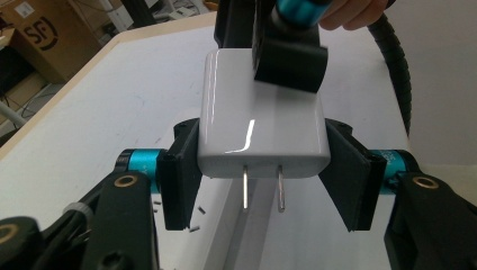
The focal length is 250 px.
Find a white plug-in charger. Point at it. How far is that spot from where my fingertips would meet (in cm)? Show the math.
Where the fingertips would meet: pixel (259, 151), depth: about 11.4 cm
White plug-in charger: pixel (262, 133), depth: about 9.0 cm
Ahead = object depth - fingertip depth = 9.0 - 11.4 = -2.4 cm
Right of the fingertips: about -0.1 cm
Down from the fingertips: about -0.8 cm
Total distance = sqrt(ahead^2 + right^2 + down^2) = sqrt((-2.4)^2 + (-0.1)^2 + (-0.8)^2) = 2.5 cm
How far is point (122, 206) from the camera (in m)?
0.060
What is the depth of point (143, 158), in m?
0.084
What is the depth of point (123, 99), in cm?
36.8
